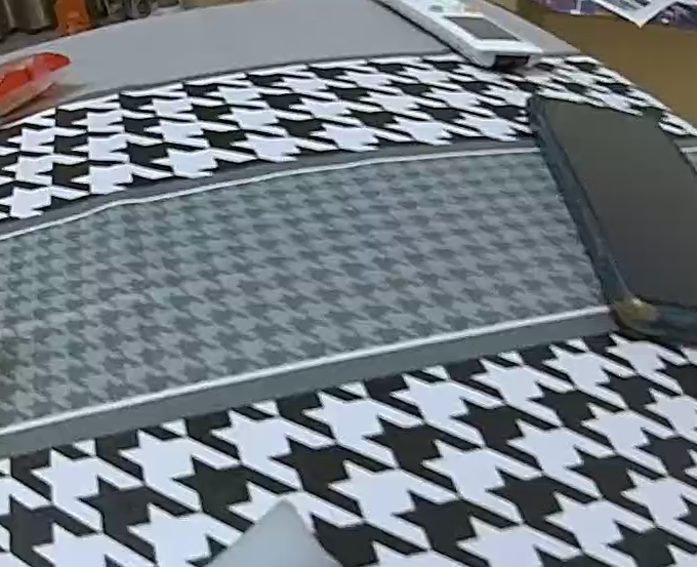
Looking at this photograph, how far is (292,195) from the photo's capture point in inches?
9.55

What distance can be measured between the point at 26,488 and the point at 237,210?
0.426 ft

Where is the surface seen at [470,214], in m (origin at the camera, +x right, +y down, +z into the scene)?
(0.047, -0.027, 0.237)

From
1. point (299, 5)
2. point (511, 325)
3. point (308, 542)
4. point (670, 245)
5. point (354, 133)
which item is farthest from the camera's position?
point (299, 5)

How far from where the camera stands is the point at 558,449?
0.512 feet

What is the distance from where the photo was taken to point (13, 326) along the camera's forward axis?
0.185 meters

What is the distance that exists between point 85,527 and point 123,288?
0.088m

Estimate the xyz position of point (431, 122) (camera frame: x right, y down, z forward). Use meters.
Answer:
(0.042, -0.079, 0.300)

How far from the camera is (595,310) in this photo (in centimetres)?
20.0

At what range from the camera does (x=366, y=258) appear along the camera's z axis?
0.212 meters

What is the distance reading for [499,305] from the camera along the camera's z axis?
0.652 feet

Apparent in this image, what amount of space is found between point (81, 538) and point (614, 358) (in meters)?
0.161

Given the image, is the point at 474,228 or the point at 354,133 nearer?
the point at 474,228

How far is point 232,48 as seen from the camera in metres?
0.385

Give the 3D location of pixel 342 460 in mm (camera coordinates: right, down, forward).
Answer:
(-1, 43, 150)

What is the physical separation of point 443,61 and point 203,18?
0.621ft

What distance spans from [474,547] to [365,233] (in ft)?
0.396

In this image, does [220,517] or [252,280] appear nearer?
[220,517]

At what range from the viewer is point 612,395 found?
172mm

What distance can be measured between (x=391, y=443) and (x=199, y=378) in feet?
0.183

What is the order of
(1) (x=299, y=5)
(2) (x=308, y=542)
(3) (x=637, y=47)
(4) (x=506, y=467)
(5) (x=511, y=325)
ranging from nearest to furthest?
1. (2) (x=308, y=542)
2. (4) (x=506, y=467)
3. (5) (x=511, y=325)
4. (1) (x=299, y=5)
5. (3) (x=637, y=47)

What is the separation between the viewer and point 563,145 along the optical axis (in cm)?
26.4

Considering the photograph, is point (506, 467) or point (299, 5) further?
point (299, 5)
